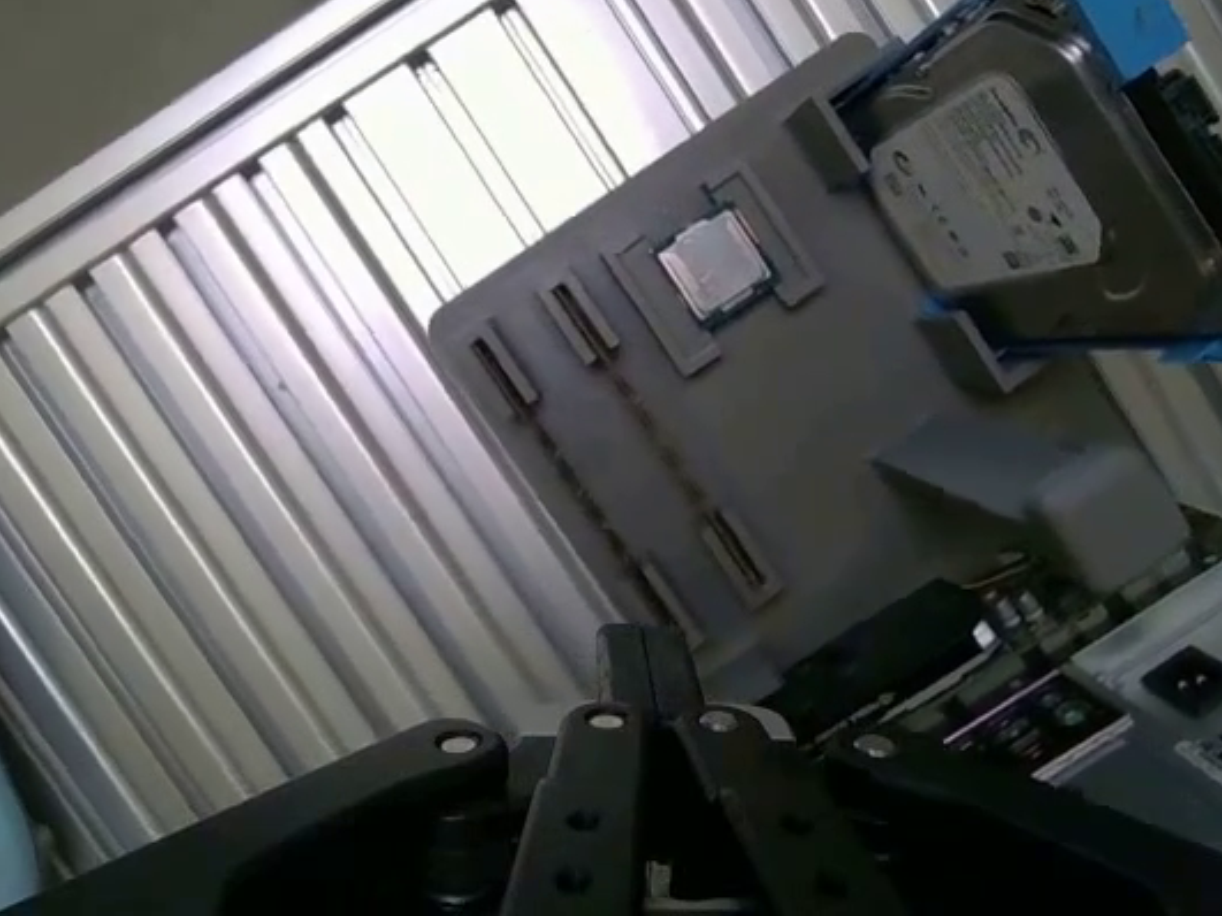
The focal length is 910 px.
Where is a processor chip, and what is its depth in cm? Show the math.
Position in the image: (716, 265)
Endpoints: (690, 225), (743, 304)
Size in pixels = sqrt((743 - 690)^2 + (304 - 225)^2) = 95 px
Actual size ≈ 3.5 cm
Distance = focal length * actual size / size in pixels = 910 * 3.5 / 95 = 33.5 cm
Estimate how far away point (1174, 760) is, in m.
0.285
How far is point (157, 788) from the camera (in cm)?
36.3
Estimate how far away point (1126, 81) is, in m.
0.205
